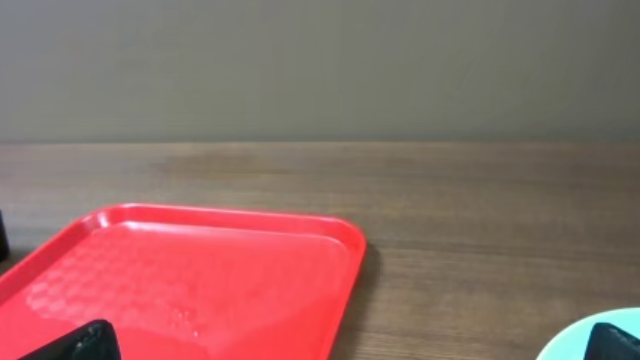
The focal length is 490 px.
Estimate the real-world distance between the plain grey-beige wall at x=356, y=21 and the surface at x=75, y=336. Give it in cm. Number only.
54.4
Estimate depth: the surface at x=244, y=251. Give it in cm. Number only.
44.4
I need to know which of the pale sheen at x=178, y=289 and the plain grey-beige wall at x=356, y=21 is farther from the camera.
plain grey-beige wall
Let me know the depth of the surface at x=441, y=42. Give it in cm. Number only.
56.6
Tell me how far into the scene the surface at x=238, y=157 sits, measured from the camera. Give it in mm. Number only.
634
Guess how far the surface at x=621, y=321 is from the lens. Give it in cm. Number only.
27.3
